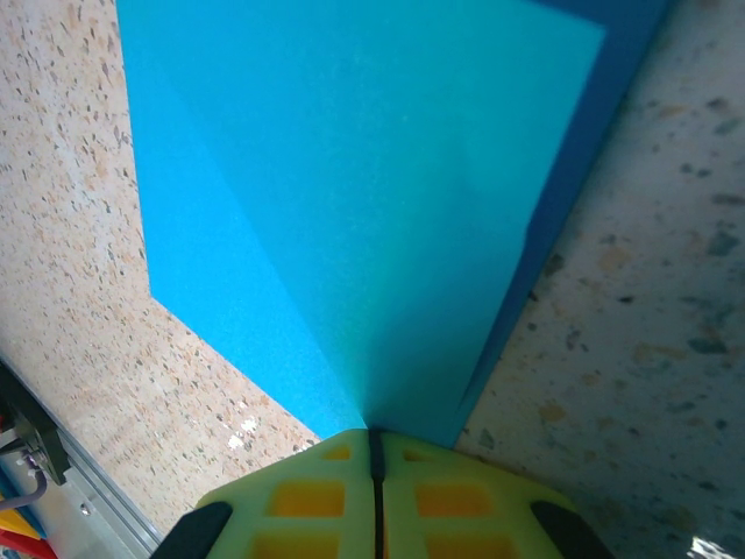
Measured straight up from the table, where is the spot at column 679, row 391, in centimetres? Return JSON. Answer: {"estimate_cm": 0.0}
